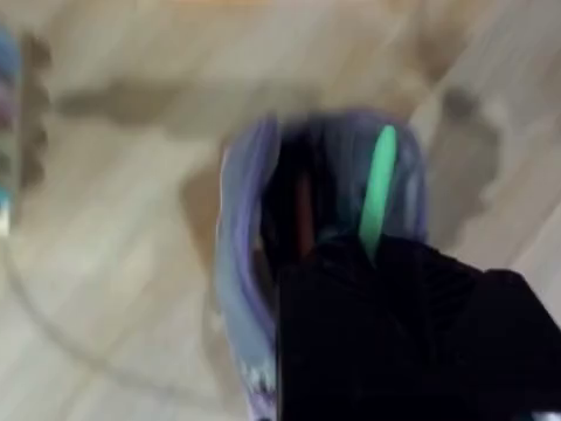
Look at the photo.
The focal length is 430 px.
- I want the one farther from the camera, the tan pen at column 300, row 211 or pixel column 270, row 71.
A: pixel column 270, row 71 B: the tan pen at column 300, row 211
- A
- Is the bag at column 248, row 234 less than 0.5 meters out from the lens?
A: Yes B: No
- A
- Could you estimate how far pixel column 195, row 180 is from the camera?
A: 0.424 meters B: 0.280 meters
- B
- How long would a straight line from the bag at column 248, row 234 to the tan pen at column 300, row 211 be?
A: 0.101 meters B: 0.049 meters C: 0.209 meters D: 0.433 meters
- B
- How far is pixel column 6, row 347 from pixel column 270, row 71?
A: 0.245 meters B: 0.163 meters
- A
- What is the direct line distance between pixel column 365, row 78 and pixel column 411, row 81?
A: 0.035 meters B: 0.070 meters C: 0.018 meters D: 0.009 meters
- A
